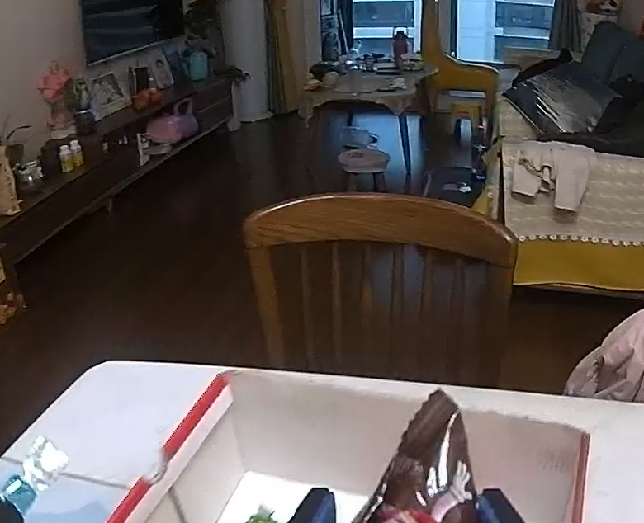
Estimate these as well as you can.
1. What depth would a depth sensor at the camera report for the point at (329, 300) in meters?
1.08
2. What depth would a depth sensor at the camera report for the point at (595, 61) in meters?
3.29
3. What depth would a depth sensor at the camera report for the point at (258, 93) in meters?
4.74
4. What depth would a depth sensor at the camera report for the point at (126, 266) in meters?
2.66
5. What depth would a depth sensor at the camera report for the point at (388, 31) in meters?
4.73
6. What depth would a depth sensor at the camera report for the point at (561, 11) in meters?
4.18
